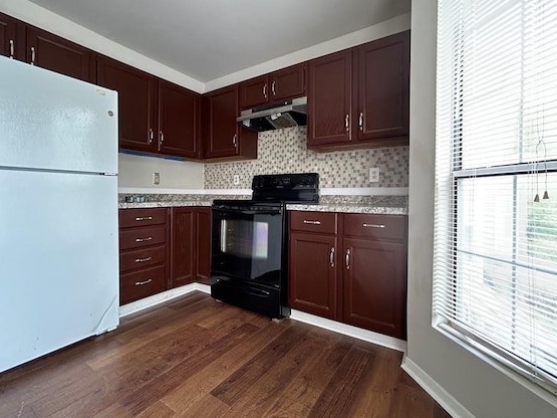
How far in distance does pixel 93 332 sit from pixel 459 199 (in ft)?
7.78

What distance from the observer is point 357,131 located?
1989mm

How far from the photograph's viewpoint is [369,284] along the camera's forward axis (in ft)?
5.92

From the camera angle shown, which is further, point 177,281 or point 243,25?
point 177,281

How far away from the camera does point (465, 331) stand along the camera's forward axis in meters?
1.22

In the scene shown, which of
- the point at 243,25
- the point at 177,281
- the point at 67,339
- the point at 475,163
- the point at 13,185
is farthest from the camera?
the point at 177,281

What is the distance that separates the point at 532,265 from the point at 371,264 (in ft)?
2.98

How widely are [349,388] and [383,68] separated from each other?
6.77ft

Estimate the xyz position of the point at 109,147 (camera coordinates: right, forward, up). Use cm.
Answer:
(-120, 181, 44)

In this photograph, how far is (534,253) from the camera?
937 mm

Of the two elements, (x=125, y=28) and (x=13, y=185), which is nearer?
(x=13, y=185)

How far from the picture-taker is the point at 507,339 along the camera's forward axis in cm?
104

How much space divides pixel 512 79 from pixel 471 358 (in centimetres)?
115

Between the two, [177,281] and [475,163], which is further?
[177,281]

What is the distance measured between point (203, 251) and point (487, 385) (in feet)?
7.66

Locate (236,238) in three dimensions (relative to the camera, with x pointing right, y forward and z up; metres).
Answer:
(-0.40, 2.44, -0.27)

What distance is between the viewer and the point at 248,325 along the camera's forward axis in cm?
207

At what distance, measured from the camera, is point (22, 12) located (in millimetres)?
1782

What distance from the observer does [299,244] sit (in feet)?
6.87

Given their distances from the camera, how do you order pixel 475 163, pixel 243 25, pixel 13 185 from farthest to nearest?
pixel 243 25
pixel 13 185
pixel 475 163

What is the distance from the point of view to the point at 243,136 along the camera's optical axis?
107 inches

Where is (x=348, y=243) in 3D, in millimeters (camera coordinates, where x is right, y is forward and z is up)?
(503, 1870, -243)

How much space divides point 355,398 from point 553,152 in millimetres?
1339
